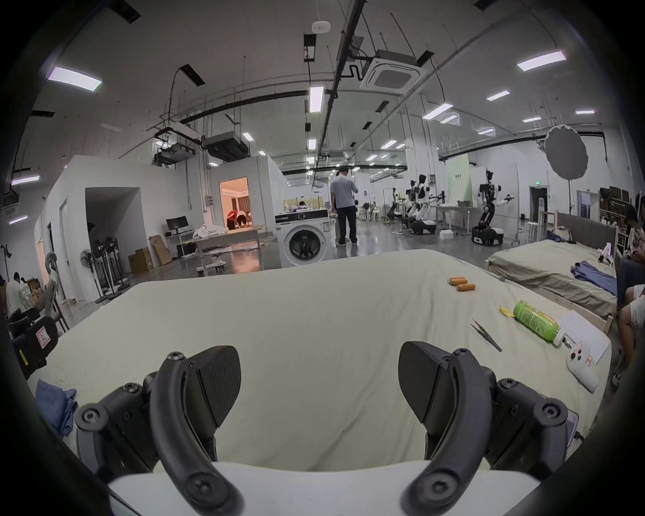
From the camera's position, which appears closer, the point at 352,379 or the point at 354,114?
the point at 352,379

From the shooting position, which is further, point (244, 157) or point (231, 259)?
point (244, 157)

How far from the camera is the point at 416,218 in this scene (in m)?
4.41

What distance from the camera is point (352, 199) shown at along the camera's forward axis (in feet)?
11.96

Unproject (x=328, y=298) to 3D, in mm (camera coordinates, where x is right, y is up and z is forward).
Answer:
(18, -131, 621)

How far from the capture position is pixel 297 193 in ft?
26.48

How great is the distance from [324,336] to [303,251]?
1.80 m

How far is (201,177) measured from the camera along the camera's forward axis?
541.5 centimetres

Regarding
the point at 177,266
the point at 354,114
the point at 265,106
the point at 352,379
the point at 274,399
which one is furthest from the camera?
the point at 354,114

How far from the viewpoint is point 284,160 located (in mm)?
8290

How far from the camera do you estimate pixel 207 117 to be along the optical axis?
472.3cm

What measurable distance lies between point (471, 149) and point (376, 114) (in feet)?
16.93

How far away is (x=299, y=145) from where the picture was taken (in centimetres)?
821.8

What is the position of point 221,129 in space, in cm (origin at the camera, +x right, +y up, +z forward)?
(-429.0, 549.3, 617.9)

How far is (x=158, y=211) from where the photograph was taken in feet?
13.84

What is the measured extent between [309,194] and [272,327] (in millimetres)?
8233

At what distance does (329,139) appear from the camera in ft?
26.70

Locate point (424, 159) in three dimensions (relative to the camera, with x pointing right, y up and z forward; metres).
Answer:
(3.715, 3.634, 5.733)

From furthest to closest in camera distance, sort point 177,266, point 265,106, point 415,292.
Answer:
point 265,106 > point 177,266 > point 415,292

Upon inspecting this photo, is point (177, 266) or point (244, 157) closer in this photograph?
point (177, 266)

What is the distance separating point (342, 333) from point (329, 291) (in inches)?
9.64

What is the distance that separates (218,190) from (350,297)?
7.33 m

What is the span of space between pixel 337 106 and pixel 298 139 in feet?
8.77
